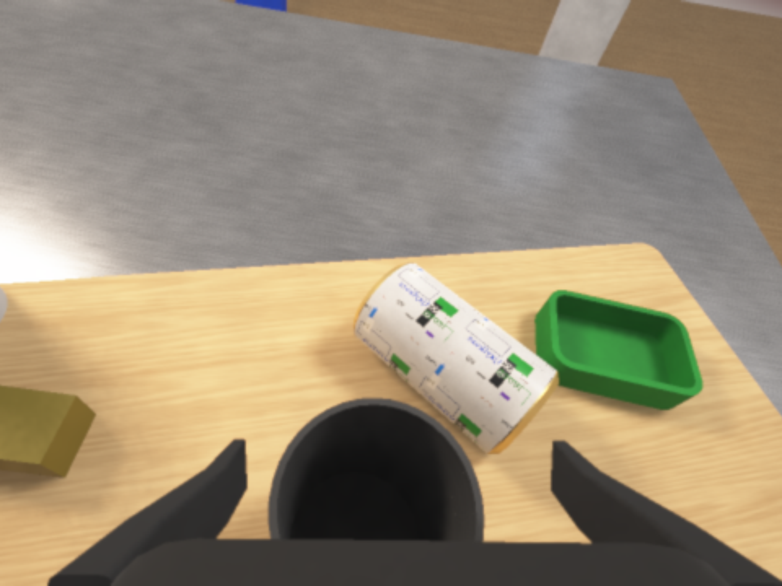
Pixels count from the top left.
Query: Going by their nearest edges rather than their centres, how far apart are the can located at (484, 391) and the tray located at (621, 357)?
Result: 23 millimetres.
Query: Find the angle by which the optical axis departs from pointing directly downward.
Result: 38°.
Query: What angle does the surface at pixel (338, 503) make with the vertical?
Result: 90°.
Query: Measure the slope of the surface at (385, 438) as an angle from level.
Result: 90°.
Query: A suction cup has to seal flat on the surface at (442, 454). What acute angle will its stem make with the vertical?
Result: 90°.
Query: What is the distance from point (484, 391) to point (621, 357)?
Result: 159 millimetres.
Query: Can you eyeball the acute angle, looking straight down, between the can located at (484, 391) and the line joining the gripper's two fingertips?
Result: 43°.
